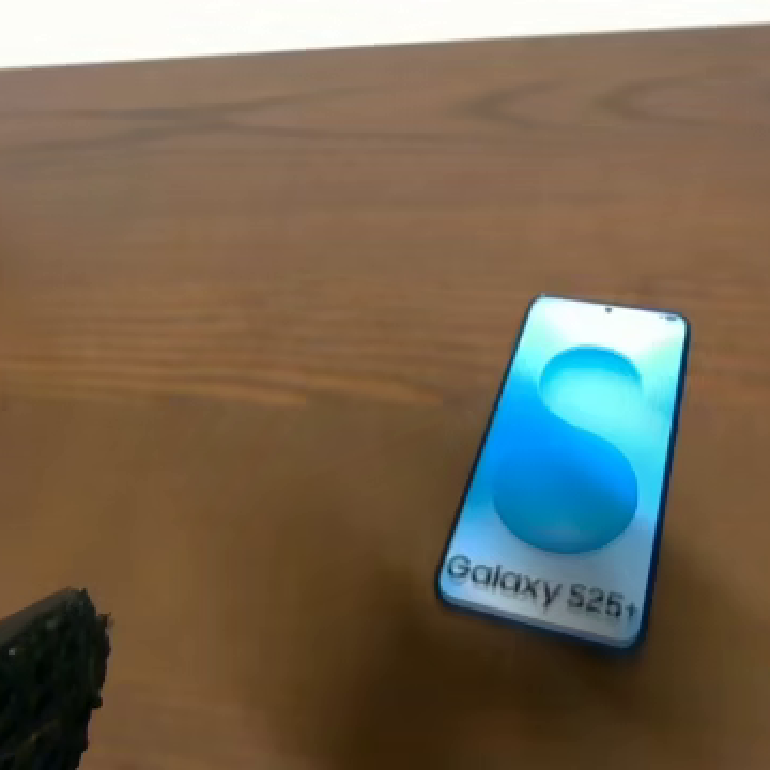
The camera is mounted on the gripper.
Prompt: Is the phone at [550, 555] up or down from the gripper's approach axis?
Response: To aim directly at the phone at [550, 555], the end effector must shift, in its own frame, down.

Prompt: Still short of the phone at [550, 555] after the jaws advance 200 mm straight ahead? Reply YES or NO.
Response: NO

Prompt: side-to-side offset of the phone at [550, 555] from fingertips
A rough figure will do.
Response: 37 mm to the right to line up with the phone at [550, 555].

